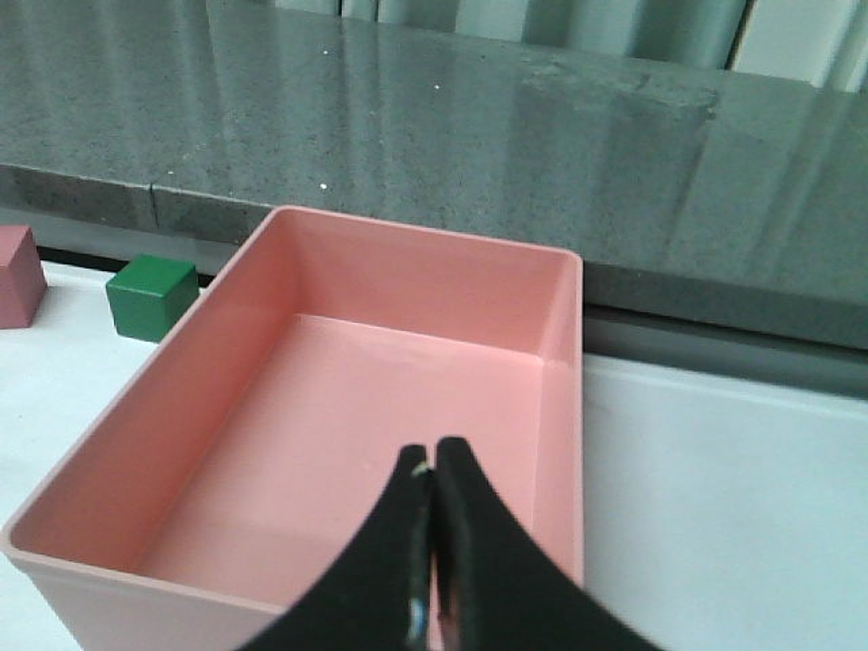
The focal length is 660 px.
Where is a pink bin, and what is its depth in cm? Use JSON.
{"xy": [347, 339], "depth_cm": 53.5}
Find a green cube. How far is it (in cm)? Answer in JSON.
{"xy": [152, 292], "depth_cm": 49.7}
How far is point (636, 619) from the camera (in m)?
0.37
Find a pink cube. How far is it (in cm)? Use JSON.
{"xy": [22, 281], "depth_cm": 51.8}
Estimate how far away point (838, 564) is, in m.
0.40
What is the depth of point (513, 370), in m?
0.52
